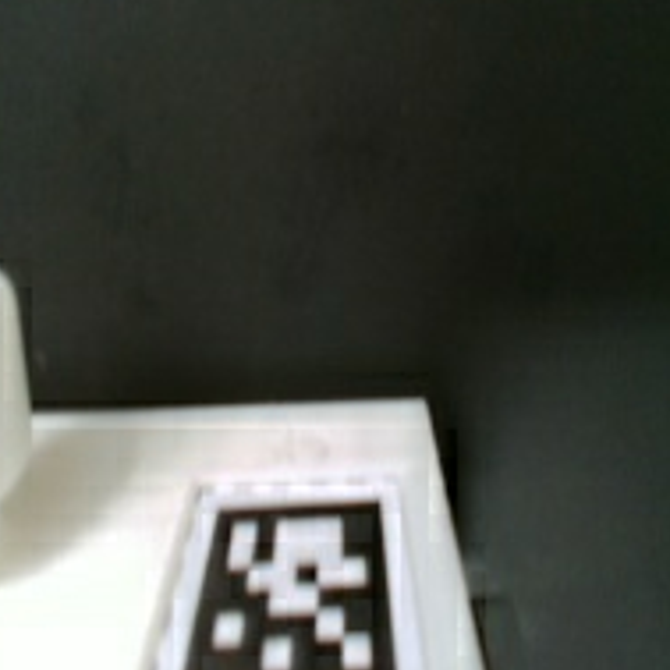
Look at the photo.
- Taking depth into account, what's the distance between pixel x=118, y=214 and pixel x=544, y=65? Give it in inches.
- 2.5 in.
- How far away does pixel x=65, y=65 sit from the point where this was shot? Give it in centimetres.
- 8.1 cm.
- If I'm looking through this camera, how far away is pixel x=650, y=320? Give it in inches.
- 3.4 in.
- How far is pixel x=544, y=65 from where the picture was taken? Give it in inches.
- 3.1 in.
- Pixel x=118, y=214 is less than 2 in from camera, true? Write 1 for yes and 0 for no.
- 0
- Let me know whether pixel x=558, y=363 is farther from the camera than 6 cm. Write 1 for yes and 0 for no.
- 1
